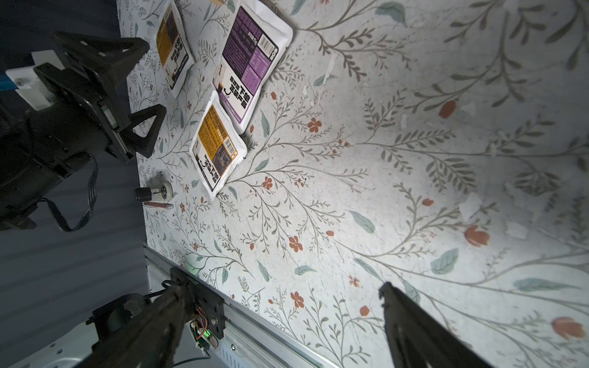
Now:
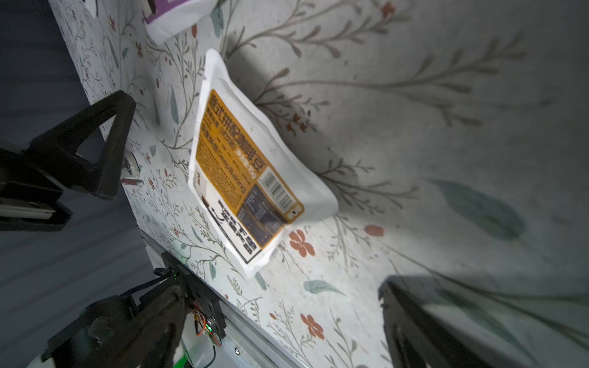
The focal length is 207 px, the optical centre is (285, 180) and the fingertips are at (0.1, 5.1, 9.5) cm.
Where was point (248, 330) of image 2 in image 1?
[248, 323]
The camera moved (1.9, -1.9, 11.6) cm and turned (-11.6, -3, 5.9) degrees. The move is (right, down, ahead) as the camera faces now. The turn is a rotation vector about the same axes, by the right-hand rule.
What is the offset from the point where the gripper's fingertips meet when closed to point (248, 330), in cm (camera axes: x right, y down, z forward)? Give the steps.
Same point in image 1: (248, 323)
Lens distortion: small
With the camera's turn undone = (248, 323) rotated by (11.6, 3, -5.9) degrees = (274, 270)
Shift in y = 270 − 330 = -60 px
Pixels from centre = 270 − 180 = 90 px
Depth = (focal length × move down − pixels from centre × move ahead) / shift = (207 × (-1.9) − 90 × 11.6) / (-60) = (-393.3 − 1044) / (-60) = -1437.3 / (-60) = 24.0 cm
Right of the camera ≈ -4.2 cm
Down from the camera ≈ 16.2 cm
Offset = (right, down, depth) − fingertips = (-4.2, 16.2, 24.0) − (0.1, 5.1, 9.5) = (-4.3, 11.1, 14.5) cm
Between the fingers? no
